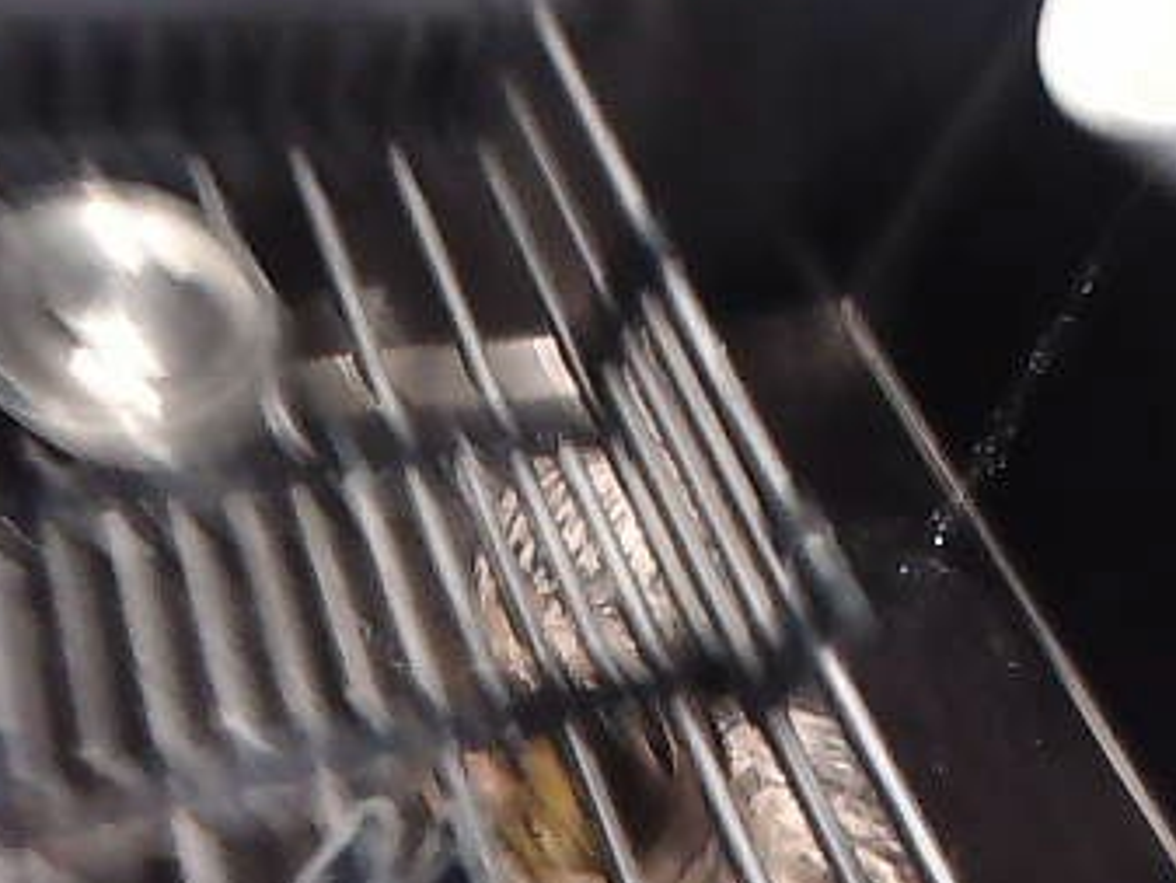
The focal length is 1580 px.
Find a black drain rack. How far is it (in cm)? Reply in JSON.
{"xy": [430, 186], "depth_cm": 51.4}
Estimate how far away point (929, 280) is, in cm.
68.7
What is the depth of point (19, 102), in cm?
44.9
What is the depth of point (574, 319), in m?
0.48
